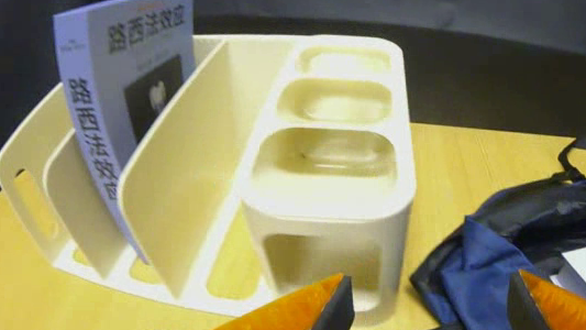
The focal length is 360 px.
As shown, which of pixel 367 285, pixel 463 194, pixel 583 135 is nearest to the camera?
pixel 367 285

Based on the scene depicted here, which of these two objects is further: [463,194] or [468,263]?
[463,194]

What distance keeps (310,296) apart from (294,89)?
19.8cm

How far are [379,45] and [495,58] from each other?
27.6 centimetres

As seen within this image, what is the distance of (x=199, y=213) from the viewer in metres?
0.34

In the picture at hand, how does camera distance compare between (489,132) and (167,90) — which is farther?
(489,132)

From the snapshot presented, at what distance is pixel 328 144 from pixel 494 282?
0.584 ft

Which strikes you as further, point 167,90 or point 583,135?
point 583,135

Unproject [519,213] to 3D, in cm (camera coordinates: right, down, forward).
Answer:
(19.7, 5.5, 26.0)

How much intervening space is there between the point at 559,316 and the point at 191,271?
294 mm

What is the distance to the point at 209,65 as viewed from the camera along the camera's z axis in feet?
1.08

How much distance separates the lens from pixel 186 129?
299mm

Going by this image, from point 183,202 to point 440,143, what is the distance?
0.38m

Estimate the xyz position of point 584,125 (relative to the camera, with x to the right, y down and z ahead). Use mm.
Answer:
(505, -75, 452)

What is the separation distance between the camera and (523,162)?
0.43 meters

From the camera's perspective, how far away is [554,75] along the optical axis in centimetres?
42.1

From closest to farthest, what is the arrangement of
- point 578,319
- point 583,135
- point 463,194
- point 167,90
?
point 578,319, point 167,90, point 463,194, point 583,135

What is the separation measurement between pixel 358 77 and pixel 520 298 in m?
0.22

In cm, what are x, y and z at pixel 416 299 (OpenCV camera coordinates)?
(9.3, 13.0, 26.0)

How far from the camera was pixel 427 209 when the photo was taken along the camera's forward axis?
14.30 inches

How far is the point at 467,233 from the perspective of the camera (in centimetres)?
26.8

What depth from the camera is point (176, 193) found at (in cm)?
28.9

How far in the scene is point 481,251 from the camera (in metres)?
0.25
